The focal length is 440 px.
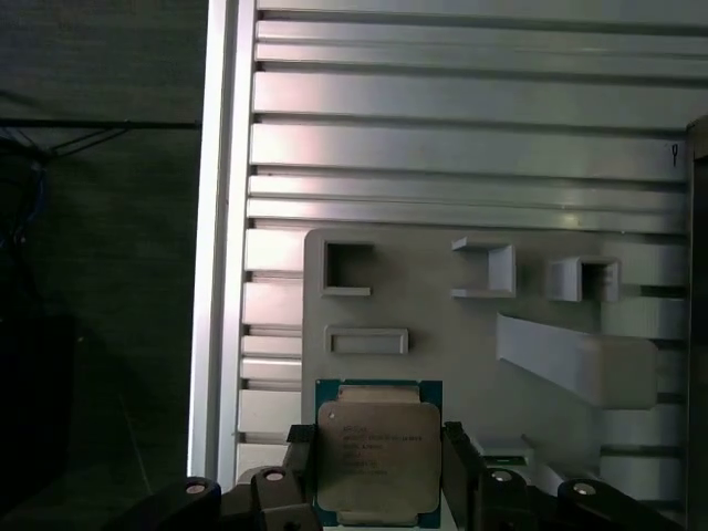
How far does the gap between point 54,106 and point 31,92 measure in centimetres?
7.8

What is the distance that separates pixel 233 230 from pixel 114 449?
110.2 centimetres

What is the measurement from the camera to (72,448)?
1147 millimetres

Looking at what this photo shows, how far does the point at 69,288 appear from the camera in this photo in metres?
1.169

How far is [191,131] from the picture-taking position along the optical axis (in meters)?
1.185

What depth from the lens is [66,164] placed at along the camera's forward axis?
46.68 inches

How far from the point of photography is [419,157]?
12.95 inches

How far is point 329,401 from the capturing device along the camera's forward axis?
156 mm

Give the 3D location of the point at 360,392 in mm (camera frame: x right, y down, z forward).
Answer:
(3, 45, 162)

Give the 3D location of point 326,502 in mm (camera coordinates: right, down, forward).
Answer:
(-9, 80, 150)

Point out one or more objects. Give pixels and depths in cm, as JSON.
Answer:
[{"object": "grey plate", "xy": [444, 332], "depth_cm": 31.9}, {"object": "cpu", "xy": [376, 450], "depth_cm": 15.0}]

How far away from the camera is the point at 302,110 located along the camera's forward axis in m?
0.331

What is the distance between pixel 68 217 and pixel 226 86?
1082mm

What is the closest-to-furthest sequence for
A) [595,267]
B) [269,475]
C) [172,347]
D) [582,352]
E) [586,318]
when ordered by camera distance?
[269,475] < [582,352] < [595,267] < [586,318] < [172,347]

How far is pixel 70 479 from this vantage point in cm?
114.5

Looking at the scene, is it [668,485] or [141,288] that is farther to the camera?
[141,288]

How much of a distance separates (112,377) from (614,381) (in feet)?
4.102

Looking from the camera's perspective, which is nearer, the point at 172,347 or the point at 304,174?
the point at 304,174
